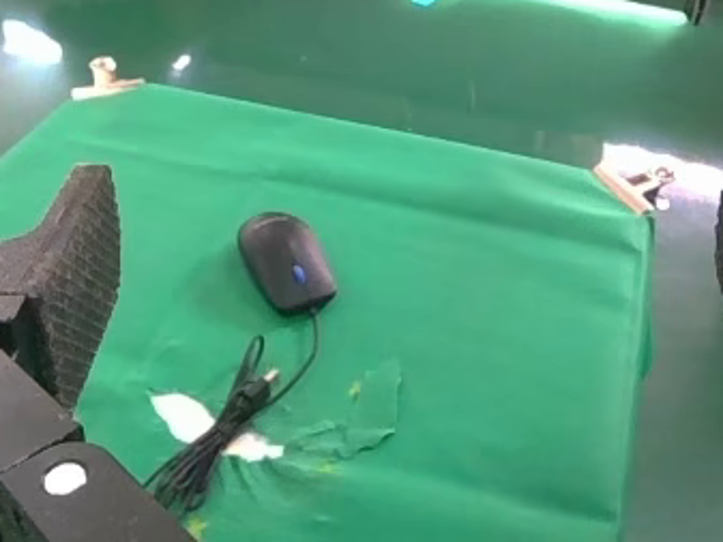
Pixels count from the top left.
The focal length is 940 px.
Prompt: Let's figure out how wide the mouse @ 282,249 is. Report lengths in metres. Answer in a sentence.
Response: The breadth of the mouse @ 282,249 is about 0.055 m.

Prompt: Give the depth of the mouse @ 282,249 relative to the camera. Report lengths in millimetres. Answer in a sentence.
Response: The mouse @ 282,249 lies at roughly 732 mm from the camera.

